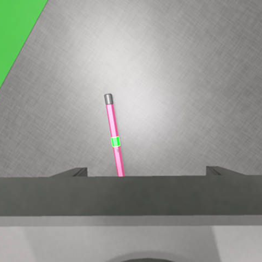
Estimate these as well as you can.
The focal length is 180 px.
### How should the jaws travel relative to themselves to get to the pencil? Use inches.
1.5 inches to the left, 0.8 inches up and 3.1 inches forward

